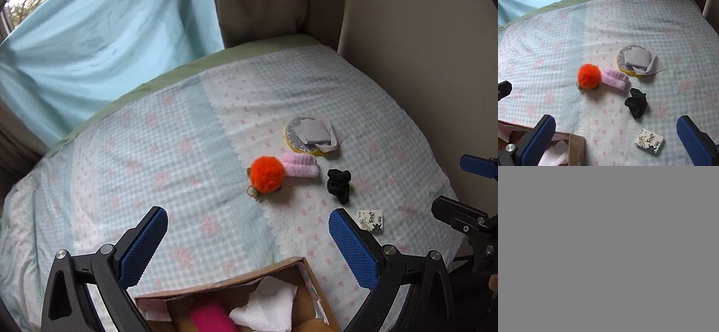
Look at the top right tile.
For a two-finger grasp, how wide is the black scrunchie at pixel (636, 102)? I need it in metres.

Somewhere near 0.062 m.

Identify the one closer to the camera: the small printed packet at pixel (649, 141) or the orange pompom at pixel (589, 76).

Looks like the small printed packet.

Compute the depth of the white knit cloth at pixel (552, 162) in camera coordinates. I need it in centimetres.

30.6 cm.

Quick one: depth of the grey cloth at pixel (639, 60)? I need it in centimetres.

The depth is 44.5 cm.

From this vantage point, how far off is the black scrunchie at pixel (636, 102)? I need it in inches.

It's roughly 14.9 in from the lens.

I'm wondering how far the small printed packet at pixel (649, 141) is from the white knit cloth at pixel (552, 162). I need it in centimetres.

Best guess: 26.2 cm.

